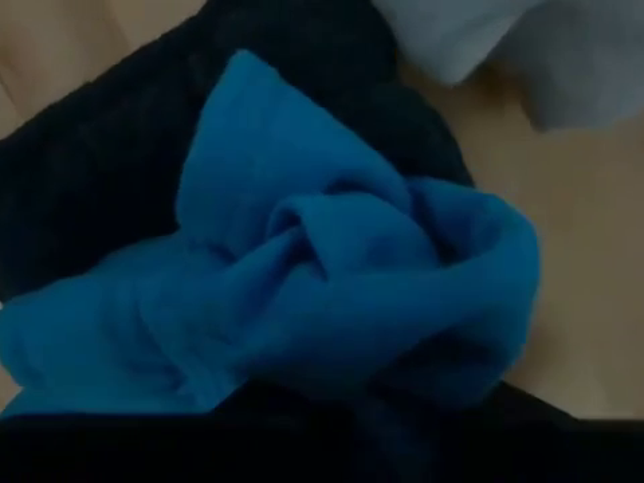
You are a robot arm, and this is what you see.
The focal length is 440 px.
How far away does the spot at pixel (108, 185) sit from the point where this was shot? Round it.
4 inches.

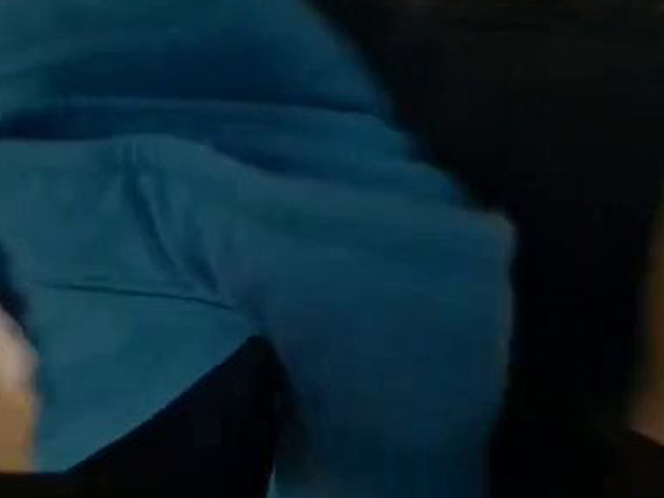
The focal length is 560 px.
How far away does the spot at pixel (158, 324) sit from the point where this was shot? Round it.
5 inches.

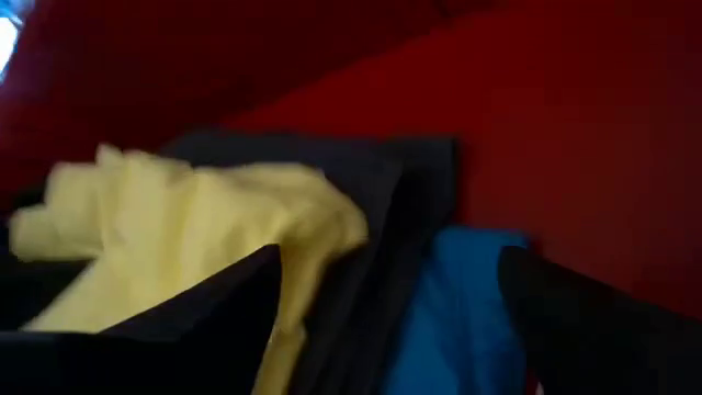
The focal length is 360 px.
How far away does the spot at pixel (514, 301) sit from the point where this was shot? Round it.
4 inches.

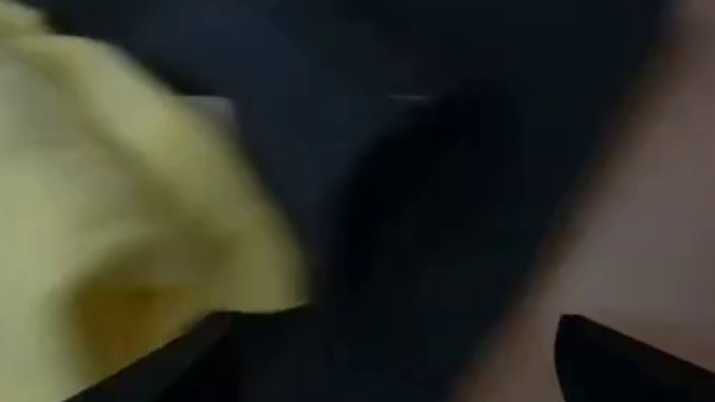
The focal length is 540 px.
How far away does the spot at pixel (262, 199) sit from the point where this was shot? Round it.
6 inches.

